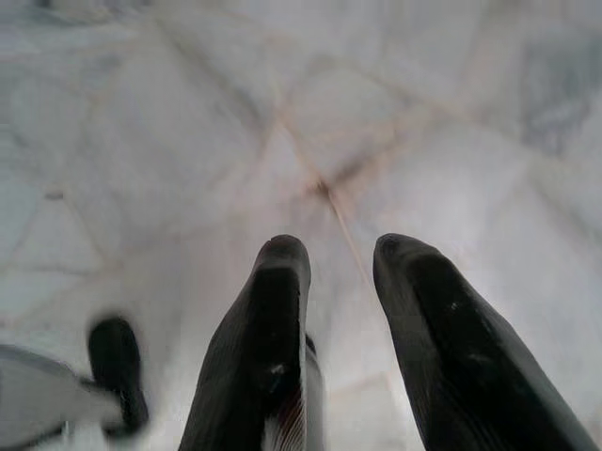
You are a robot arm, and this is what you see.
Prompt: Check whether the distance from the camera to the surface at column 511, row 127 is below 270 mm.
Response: no

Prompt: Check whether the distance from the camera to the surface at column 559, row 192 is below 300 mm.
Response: no

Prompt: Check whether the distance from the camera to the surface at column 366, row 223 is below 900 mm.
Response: yes

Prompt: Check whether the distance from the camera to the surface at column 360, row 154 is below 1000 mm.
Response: yes

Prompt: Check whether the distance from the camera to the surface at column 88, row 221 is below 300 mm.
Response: no

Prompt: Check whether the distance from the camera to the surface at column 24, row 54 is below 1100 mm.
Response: yes

